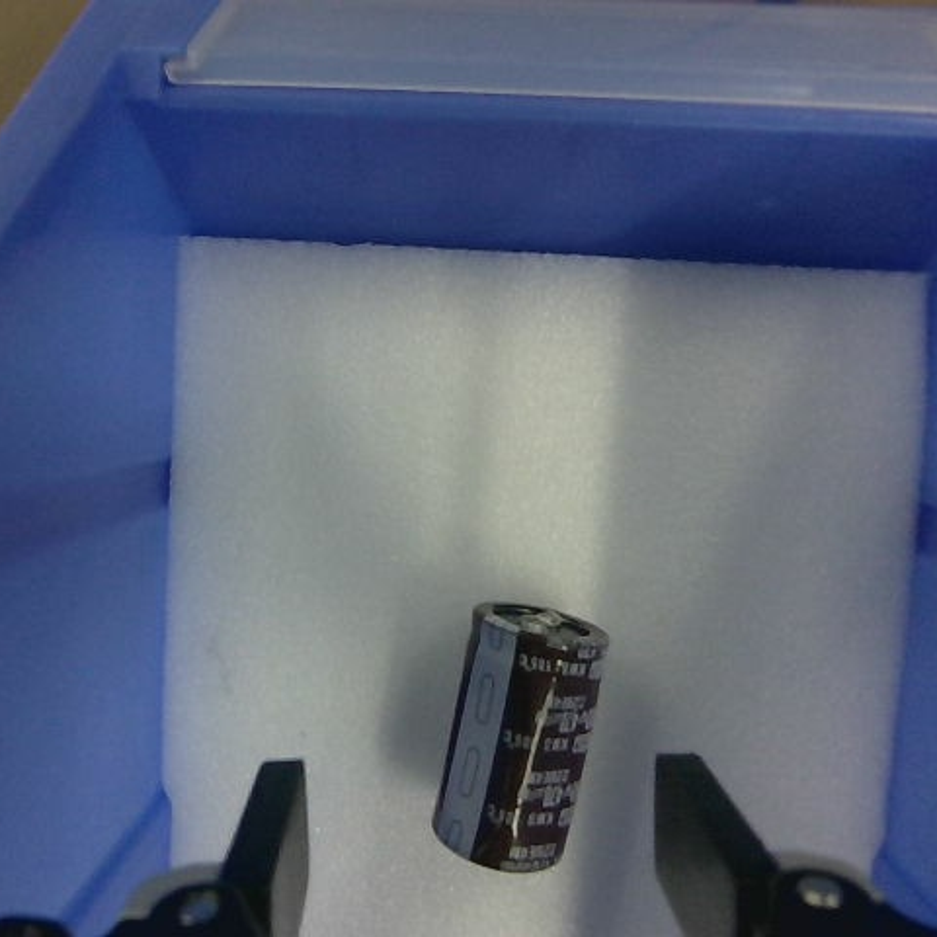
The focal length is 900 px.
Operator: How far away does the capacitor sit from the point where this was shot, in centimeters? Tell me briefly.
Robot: Close to 19.2 centimeters.
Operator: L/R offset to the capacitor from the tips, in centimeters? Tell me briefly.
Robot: For the capacitor: 1.1 centimeters to the right.
